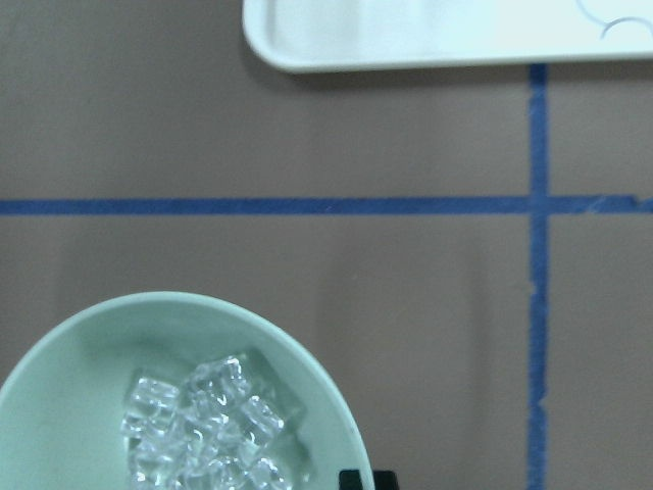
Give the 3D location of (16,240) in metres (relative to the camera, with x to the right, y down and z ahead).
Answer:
(-0.194, -0.002, 0.293)

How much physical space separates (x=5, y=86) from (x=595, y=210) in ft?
1.190

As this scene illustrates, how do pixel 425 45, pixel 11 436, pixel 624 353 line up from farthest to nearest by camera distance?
pixel 425 45, pixel 624 353, pixel 11 436

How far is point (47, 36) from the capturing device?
301 mm

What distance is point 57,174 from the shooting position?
0.293 m

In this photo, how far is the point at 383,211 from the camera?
10.42 inches

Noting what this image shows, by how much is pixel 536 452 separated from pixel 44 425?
0.761ft

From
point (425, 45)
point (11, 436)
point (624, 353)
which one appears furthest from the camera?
point (425, 45)

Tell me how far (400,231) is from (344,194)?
3.8 cm

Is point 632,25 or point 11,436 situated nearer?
point 11,436

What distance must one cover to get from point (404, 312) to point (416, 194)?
0.216ft

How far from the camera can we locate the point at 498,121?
10.22 inches

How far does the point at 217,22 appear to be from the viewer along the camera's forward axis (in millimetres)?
286

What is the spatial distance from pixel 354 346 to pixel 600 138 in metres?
0.173

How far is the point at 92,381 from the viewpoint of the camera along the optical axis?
0.649ft

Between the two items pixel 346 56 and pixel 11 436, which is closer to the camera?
pixel 11 436

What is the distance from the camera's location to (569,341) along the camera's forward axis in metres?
0.247

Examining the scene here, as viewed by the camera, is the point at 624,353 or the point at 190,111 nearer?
the point at 624,353

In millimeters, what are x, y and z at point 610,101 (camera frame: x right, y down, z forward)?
(151, -76, 252)

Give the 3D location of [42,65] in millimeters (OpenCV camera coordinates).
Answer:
(-182, -113, 300)

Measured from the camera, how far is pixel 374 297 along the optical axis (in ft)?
0.858

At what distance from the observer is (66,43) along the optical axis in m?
0.298

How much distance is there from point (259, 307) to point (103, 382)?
9.2 cm
